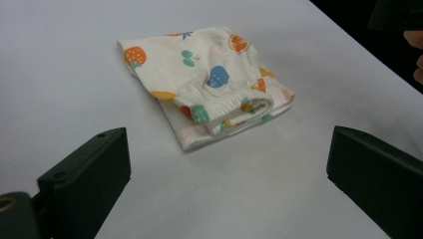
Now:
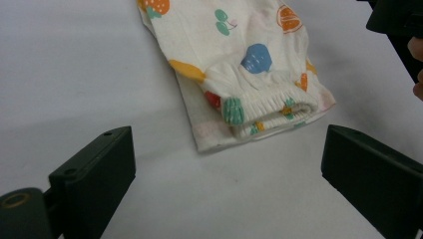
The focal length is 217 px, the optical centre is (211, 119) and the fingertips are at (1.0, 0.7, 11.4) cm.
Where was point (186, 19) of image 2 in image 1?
[159, 63]
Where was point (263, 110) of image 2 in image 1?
[225, 109]
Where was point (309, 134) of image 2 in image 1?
[279, 124]
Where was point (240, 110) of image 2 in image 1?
[204, 113]
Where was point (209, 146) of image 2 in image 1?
[189, 144]
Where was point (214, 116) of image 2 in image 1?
[190, 122]
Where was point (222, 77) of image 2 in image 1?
[189, 93]
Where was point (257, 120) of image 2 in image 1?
[225, 119]
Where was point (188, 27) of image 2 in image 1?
[161, 68]
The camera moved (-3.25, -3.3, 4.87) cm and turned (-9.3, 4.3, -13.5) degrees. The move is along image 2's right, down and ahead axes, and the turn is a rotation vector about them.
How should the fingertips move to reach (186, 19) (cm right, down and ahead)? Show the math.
Match in image 1: (159, 63)
Lens distortion: small
Corrected for the turn = (159, 63) rotated by (9.3, -4.3, 13.5) degrees = (158, 8)
Disparity in x = 158 - 186 = -28 px
Pixels from centre = 158 - 211 = -53 px
Depth = (focal length * move right - pixels from centre * move ahead) / disparity = (217 * (-3.25) - (-53) * 4.87) / (-28) = (-705.25 - (-258.11)) / (-28) = -447.14 / (-28) = 16.0 cm
Right of the camera = (x - centre x) * depth / focal length = (186 - 211) * 16.0 / 217 = -1.8 cm
Down from the camera = (y - centre y) * depth / focal length = (19 - 119) * 16.0 / 217 = -7.4 cm
Offset = (right, down, depth) - fingertips = (-1.8, -7.4, 16.0) - (1.0, 0.7, 11.4) = (-2.8, -8.1, 4.6) cm
Between the fingers? no
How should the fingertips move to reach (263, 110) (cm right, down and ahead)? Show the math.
Match in image 1: (225, 109)
Lens distortion: small
Corrected for the turn = (225, 109) rotated by (9.3, -4.3, 13.5) degrees = (215, 75)
Disparity in x = 215 - 263 = -48 px
Pixels from centre = 215 - 211 = 4 px
Depth = (focal length * move right - pixels from centre * move ahead) / disparity = (217 * (-3.25) - 4 * 4.87) / (-48) = (-705.25 - 19.48) / (-48) = -724.73 / (-48) = 15.1 cm
Right of the camera = (x - centre x) * depth / focal length = (263 - 211) * 15.1 / 217 = 3.6 cm
Down from the camera = (y - centre y) * depth / focal length = (110 - 119) * 15.1 / 217 = -0.6 cm
Offset = (right, down, depth) - fingertips = (3.6, -0.6, 15.1) - (1.0, 0.7, 11.4) = (2.6, -1.3, 3.7) cm
Between the fingers? no
